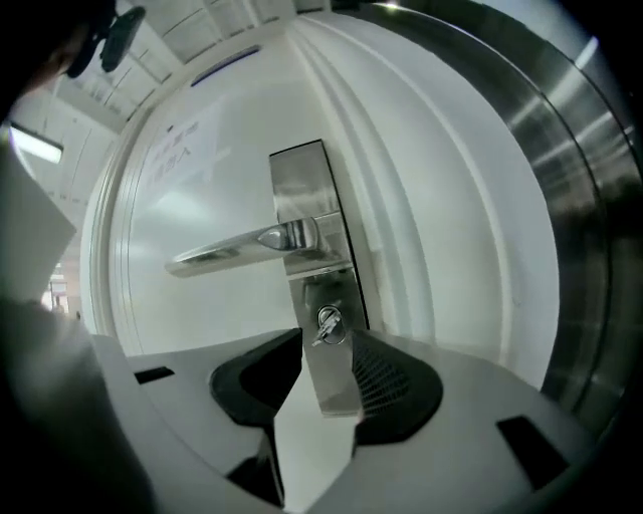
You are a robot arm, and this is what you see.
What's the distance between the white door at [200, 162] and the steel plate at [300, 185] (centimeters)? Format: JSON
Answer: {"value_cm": 20.1}
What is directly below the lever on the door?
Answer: A lock with a key or small knob
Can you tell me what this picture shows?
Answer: A gripper with black fingertips is held in front of a white door with a silver handle and lock, seen through a wide fisheye lens.
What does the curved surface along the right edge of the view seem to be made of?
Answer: It seems to be made of shiny, brushed metal.
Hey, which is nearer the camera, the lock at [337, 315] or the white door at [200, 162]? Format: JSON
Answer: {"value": "lock"}
